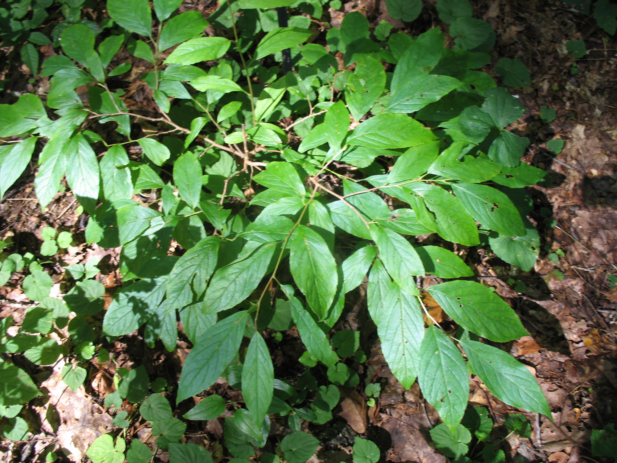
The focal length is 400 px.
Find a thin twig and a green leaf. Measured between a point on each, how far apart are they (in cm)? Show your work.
Thin twig: pixel (341, 199), depth ≈ 40.7 cm
Green leaf: pixel (395, 324), depth ≈ 36.5 cm
Difference across the image ≈ 12.5 cm
Depth difference = 40.7 - 36.5 = 4.2 cm
Straight-line distance = √(difference across the image² + depth difference²) = √(12.5² + 4.2²) = 13.2 cm
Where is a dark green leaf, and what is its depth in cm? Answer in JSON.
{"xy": [443, 376], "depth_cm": 34.5}
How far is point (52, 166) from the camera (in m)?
0.419
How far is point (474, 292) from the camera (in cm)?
36.7
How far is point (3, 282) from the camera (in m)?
0.571
